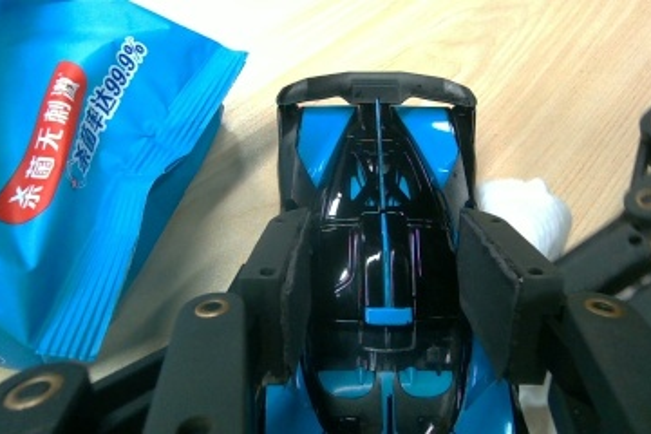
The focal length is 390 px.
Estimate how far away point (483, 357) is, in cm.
9.3
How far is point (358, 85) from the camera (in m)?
0.138
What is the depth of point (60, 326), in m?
0.088
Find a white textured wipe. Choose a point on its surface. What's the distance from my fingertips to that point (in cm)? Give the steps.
Where the fingertips would meet: pixel (381, 243), depth ~ 11.4 cm
White textured wipe: pixel (516, 199), depth ~ 10.7 cm
Forward = object depth - fingertip depth = 10.7 - 11.4 = -0.7 cm
Right of the fingertips ~ 3.7 cm
Down from the fingertips ~ -1.2 cm
Straight-line distance = sqrt(forward**2 + right**2 + down**2) = sqrt((-0.7)**2 + 3.7**2 + (-1.2)**2) = 4.0 cm
